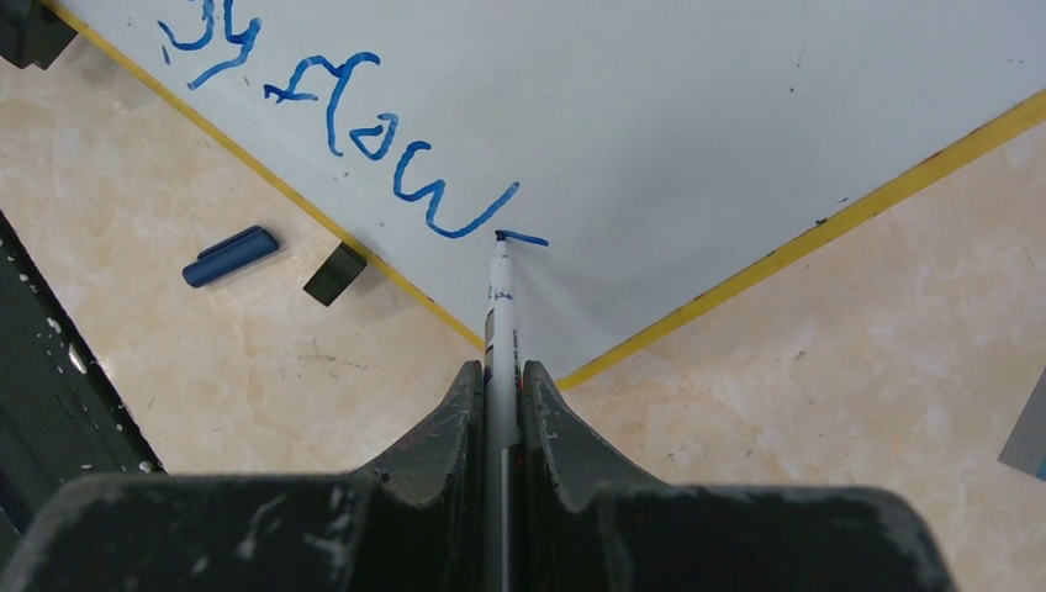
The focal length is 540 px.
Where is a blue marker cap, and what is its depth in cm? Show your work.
Location: (252, 243)
Edge pixels: (184, 278), (270, 235)
Apparent span = sqrt((270 - 184)^2 + (278 - 235)^2) = 96 px
Actual span ≈ 4.3 cm
Depth = focal length * actual span / apparent span = 540 * 4.3 / 96 = 24.2 cm
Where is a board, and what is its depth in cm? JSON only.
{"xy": [655, 135], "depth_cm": 13.1}
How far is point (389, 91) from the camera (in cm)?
16.3
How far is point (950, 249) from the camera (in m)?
0.269
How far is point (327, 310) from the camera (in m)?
0.248
